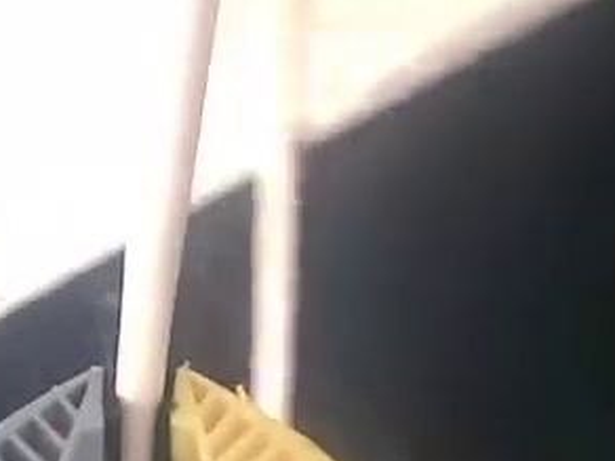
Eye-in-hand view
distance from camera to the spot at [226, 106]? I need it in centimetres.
22 cm.
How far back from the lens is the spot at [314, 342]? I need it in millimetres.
The camera is 222 mm from the spot at [314, 342].
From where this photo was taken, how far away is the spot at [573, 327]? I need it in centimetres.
Looks like 21 cm.
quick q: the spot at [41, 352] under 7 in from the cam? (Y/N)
N
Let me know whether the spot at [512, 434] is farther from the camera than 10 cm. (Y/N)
Y
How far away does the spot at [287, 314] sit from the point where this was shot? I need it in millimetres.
Its depth is about 222 mm.
